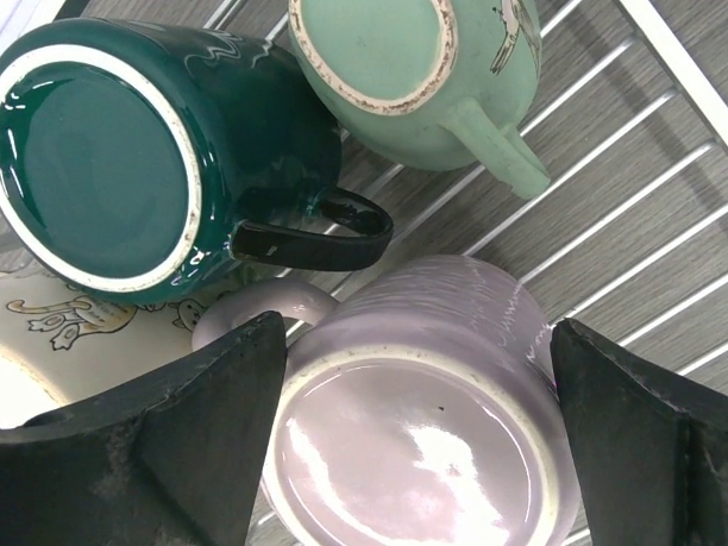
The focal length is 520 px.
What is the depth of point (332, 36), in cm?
14.3
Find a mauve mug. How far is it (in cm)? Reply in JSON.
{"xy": [418, 456], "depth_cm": 14.7}
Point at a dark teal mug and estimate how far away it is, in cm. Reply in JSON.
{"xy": [158, 130], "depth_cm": 13.6}
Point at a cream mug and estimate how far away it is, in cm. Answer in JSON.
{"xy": [36, 344], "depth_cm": 14.3}
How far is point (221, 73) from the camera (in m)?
0.151
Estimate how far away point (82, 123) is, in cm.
13.9
